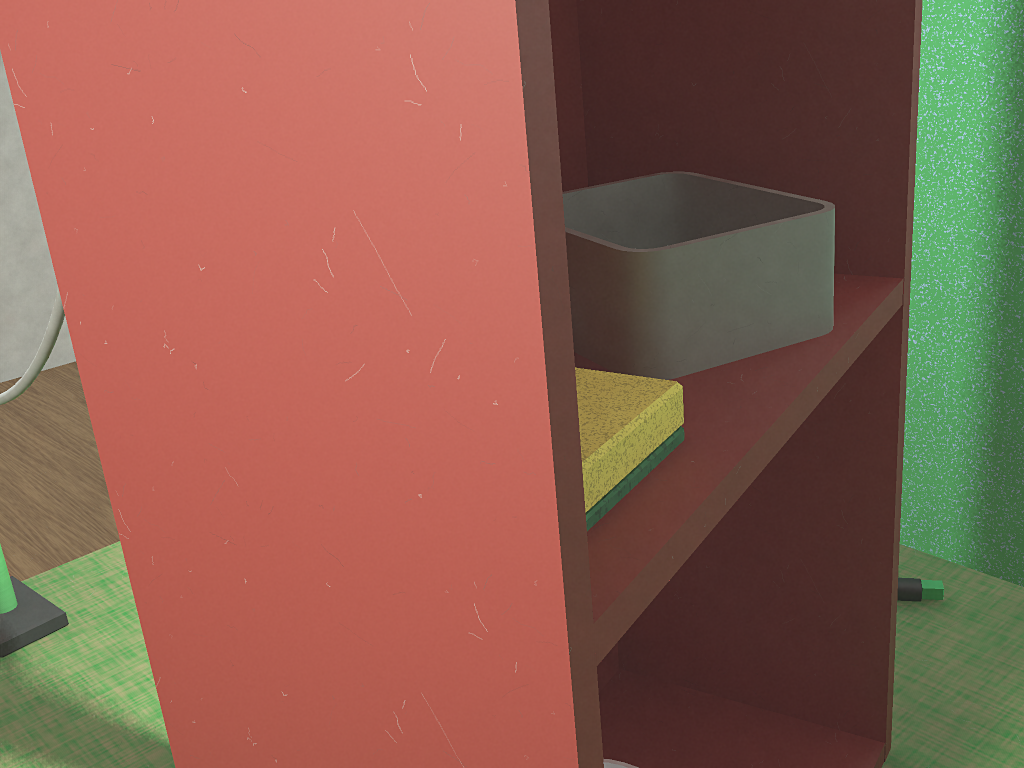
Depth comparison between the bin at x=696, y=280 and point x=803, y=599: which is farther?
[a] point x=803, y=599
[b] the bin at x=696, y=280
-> a
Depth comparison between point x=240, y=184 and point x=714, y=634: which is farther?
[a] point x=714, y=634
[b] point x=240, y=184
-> a
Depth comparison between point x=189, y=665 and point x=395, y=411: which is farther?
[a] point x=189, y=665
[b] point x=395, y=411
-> a
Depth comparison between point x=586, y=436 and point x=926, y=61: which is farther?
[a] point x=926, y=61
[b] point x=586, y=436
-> a
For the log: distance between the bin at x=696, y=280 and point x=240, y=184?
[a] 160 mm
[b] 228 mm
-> b
